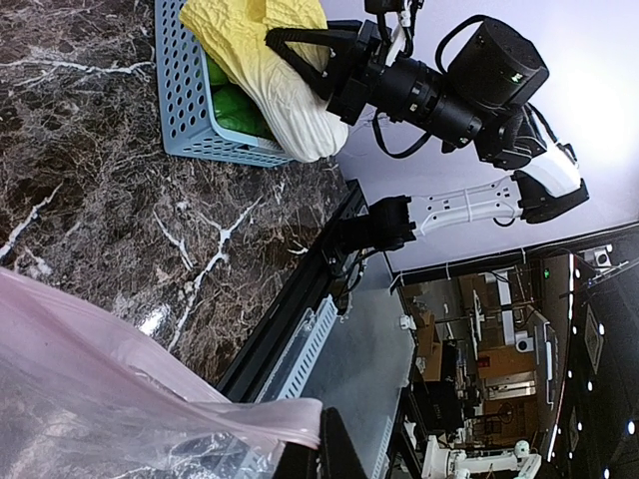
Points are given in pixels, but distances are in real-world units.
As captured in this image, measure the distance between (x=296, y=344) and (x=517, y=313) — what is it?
0.633 meters

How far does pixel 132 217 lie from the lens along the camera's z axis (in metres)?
0.281

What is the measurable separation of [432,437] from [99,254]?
105.1cm

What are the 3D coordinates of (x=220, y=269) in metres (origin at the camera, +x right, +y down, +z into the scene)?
(-0.100, 0.032, 0.369)

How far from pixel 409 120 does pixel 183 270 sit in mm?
258

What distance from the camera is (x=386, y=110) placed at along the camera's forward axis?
283mm

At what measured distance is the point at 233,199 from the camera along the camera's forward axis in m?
0.412

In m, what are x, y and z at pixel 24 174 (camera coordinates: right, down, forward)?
(-0.218, -0.051, 0.194)

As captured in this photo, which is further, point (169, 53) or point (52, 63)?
point (169, 53)

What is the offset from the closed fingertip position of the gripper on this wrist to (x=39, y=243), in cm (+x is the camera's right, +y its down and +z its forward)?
(-20.4, -5.2, 10.7)

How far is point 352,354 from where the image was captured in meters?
0.611

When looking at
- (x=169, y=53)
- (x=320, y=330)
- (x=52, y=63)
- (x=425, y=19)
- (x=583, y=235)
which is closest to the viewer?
(x=52, y=63)

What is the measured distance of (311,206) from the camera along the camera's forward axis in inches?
23.13

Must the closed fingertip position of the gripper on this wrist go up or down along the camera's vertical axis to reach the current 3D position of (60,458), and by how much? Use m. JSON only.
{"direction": "down", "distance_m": 0.122}

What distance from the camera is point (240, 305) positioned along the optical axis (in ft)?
1.263

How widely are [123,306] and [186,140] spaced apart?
0.538ft

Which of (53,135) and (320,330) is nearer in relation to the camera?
(53,135)

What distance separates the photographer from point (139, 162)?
0.973 feet

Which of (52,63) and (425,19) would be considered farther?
(425,19)

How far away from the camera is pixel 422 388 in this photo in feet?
10.570

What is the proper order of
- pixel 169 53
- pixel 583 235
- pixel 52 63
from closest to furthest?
pixel 52 63
pixel 169 53
pixel 583 235

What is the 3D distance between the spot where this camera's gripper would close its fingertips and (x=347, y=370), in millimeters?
522

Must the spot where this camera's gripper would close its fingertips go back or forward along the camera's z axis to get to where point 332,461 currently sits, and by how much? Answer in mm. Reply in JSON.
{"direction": "back", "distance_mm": 28}

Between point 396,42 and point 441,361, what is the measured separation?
3680mm

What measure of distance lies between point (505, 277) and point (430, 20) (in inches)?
25.06

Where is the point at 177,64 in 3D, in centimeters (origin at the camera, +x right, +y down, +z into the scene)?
(-14.0, -18.5, 30.8)

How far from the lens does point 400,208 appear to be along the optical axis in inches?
22.17
